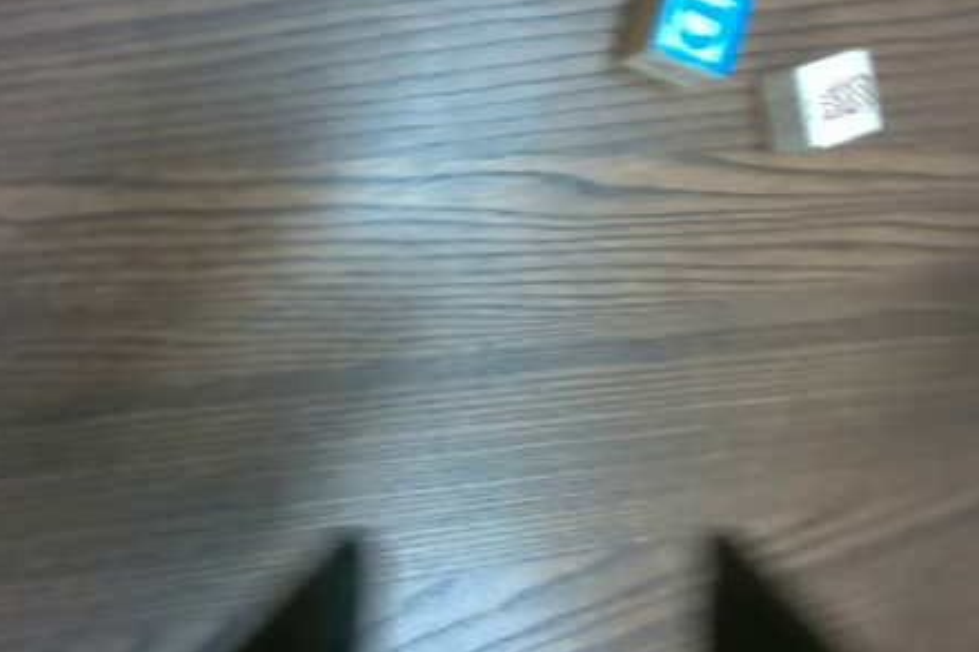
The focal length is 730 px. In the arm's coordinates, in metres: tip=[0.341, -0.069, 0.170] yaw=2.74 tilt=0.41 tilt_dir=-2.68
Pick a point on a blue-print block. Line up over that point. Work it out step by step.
Blue-print block: pixel (695, 25)
Spot straight below the gripper: (389, 331)
Gap right in the image ≈ 0.102 m
Gap up in the image ≈ 0.108 m
Image right, in the arm's axes = (cos(yaw), sin(yaw)) = (cos(2.74), sin(2.74)) = (-0.920, 0.391)
Image up, in the arm's axes = (-sin(yaw), cos(yaw)) = (-0.391, -0.920)
Move = gap right × image right + gap up × image up = 0.102 × (-0.920, 0.391) + 0.108 × (-0.391, -0.920) = (-0.136, -0.059) m
Target = tip + move = (0.341, -0.069) + (-0.136, -0.059) = (0.205, -0.128) m
Distance to move = √((-0.136)² + (-0.059)²) = 0.148 m
Lined up to begin with (within 0.02 m)? 0.148 ≥ 0.02, so no
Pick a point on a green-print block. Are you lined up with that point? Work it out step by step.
Green-print block: pixel (828, 99)
Spot straight below the gripper: (389, 331)
Gap right in the image ≈ 0.159 m
Gap up in the image ≈ 0.087 m
Image right, in the arm's axes = (cos(yaw), sin(yaw)) = (cos(2.74), sin(2.74)) = (-0.920, 0.391)
Image up, in the arm's axes = (-sin(yaw), cos(yaw)) = (-0.391, -0.920)
Move = gap right × image right + gap up × image up = 0.159 × (-0.920, 0.391) + 0.087 × (-0.391, -0.920) = (-0.180, -0.018) m
Target = tip + move = (0.341, -0.069) + (-0.180, -0.018) = (0.161, -0.087) m
Distance to move = √((-0.180)² + (-0.018)²) = 0.181 m
Lined up (within 0.02 m)? 0.181 ≥ 0.02, so no
